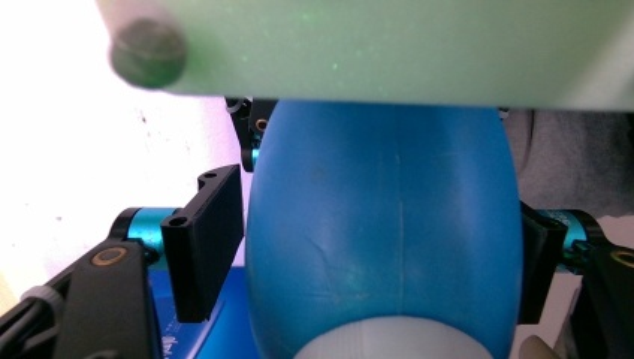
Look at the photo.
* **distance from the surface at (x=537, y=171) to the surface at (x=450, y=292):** 359 mm.
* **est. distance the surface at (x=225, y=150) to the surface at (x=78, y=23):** 145 mm.
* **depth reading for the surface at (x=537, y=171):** 343 mm.
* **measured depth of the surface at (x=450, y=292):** 55 mm.
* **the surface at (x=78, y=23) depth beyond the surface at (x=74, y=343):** 202 mm.
